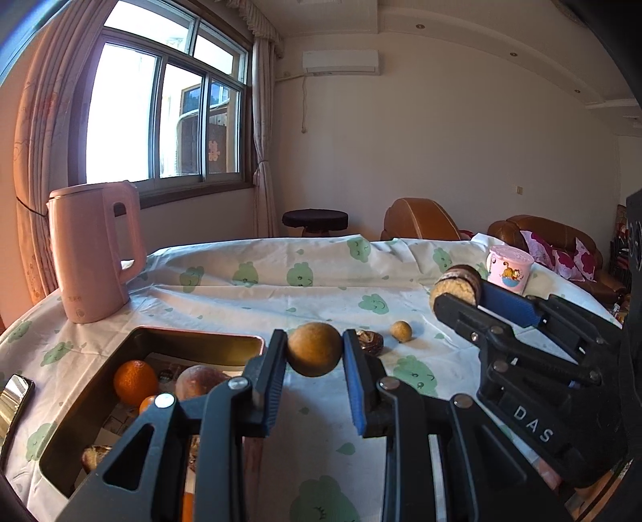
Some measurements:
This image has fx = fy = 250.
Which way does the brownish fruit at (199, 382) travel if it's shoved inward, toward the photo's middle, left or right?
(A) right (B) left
(A)

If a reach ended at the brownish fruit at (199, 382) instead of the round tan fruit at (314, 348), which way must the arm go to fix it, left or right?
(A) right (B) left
(A)

